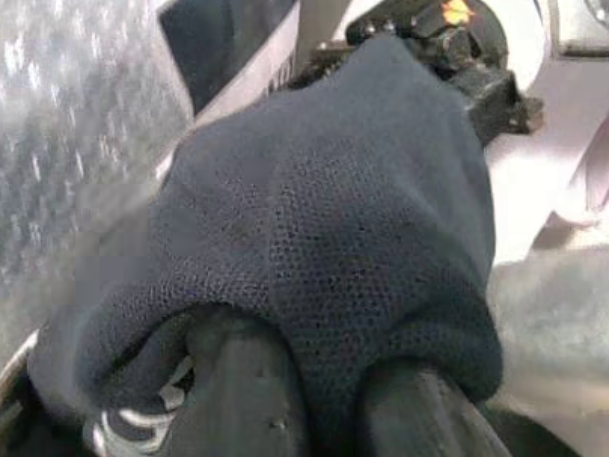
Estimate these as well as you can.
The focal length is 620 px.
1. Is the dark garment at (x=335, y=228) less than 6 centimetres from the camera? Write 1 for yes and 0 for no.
0
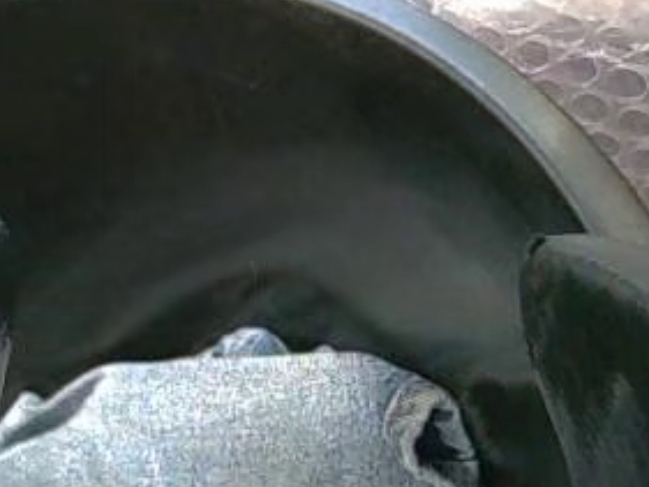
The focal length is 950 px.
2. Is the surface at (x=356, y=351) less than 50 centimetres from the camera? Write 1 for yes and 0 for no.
1
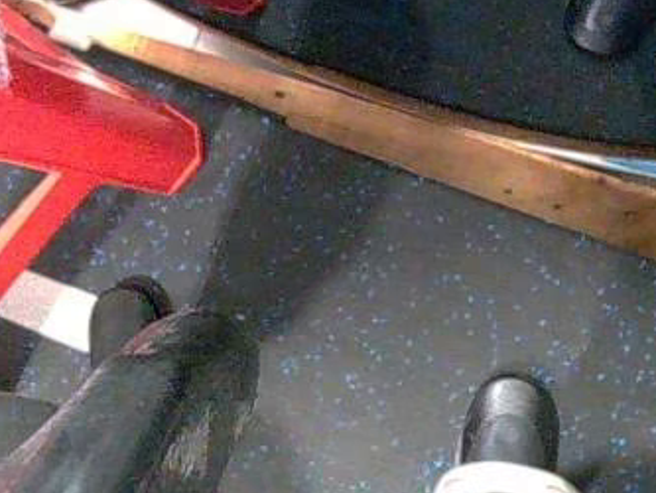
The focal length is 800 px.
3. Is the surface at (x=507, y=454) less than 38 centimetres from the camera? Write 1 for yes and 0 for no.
0
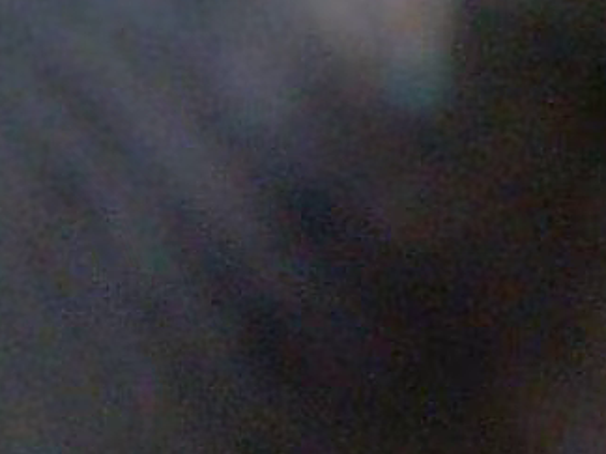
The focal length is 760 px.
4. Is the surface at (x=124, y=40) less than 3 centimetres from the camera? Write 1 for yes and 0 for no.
0
